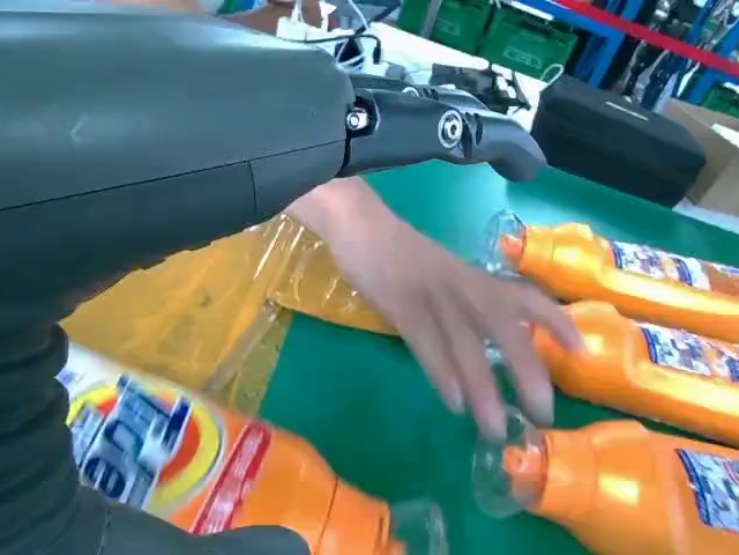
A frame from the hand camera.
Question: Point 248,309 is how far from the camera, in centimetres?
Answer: about 38.8cm

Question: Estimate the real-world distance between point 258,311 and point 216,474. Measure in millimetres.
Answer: about 185mm

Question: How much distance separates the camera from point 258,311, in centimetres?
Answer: about 38.8cm

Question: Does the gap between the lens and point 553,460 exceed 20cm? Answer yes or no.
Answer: yes

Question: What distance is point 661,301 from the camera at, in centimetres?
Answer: about 46.6cm

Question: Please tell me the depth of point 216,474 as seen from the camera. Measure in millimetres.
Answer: about 213mm

